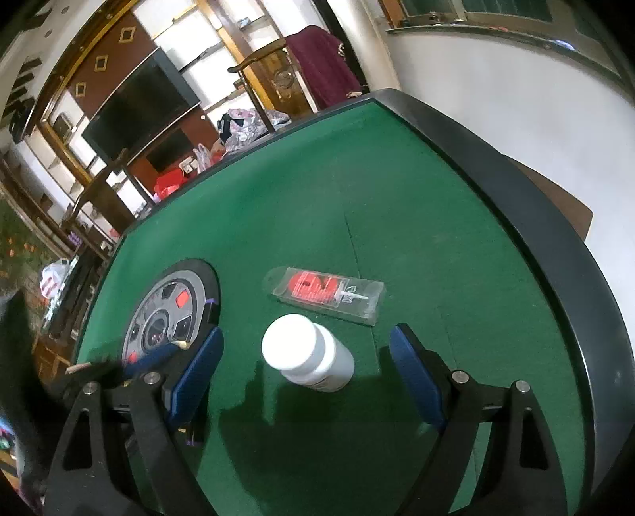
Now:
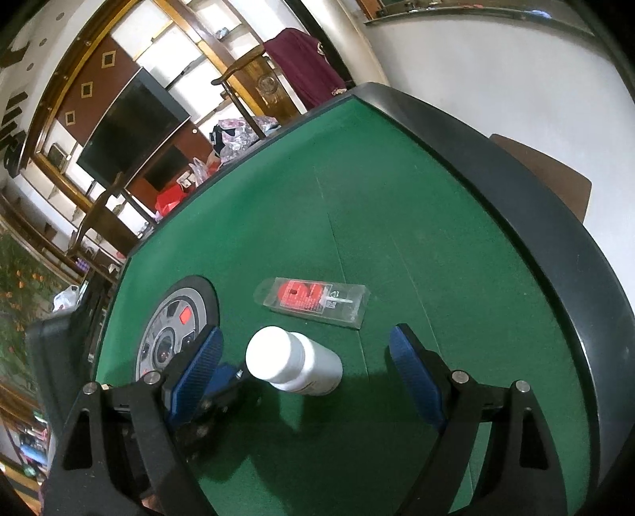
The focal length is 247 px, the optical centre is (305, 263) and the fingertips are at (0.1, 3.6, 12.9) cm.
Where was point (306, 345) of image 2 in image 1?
[328, 339]
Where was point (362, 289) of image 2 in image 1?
[379, 287]
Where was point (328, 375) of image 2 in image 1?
[342, 370]
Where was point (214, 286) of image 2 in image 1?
[216, 271]
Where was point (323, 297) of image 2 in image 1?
[338, 292]
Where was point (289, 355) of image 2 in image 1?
[313, 346]
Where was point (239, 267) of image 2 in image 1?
[245, 255]
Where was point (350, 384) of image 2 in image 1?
[360, 381]
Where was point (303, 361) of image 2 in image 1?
[322, 354]
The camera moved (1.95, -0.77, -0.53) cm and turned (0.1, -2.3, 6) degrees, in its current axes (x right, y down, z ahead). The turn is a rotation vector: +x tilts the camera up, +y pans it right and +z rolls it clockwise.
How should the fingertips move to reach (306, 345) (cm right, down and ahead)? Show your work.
Match in image 1: (328, 339)
Lens distortion: small
With the camera's turn undone = (328, 339) rotated by (-0.1, 2.3, -6) degrees = (346, 337)
Shift in x = 346 - 306 = 40 px
Pixels from centre = 346 - 305 = 41 px
Depth = (focal length · move right - pixels from centre · move ahead) / shift = (247 · 1.95 - 41 · (-0.53)) / 40 = (481.65 - (-21.73)) / 40 = 503.38 / 40 = 12.6 cm
Right of the camera ≈ 0.1 cm
Down from the camera ≈ 4.4 cm
Offset = (right, down, depth) - fingertips = (0.1, 4.4, 12.6) - (0.1, 3.6, 12.9) = (0.0, 0.8, -0.3) cm
Between the fingers? yes
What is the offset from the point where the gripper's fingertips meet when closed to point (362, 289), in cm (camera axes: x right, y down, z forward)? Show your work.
Match in image 1: (379, 287)
Lens distortion: small
With the camera's turn undone = (379, 287) rotated by (-0.1, 2.3, -6) degrees = (392, 279)
Shift in x = 392 - 362 = 30 px
Pixels from centre = 392 - 305 = 87 px
Depth = (focal length · move right - pixels from centre · move ahead) / shift = (247 · 1.95 - 87 · (-0.53)) / 30 = (481.65 - (-46.11)) / 30 = 527.76 / 30 = 17.6 cm
Right of the camera ≈ 4.2 cm
Down from the camera ≈ 2.0 cm
Offset = (right, down, depth) - fingertips = (4.2, 2.0, 17.6) - (0.1, 3.6, 12.9) = (4.1, -1.6, 4.7) cm
Between the fingers? no
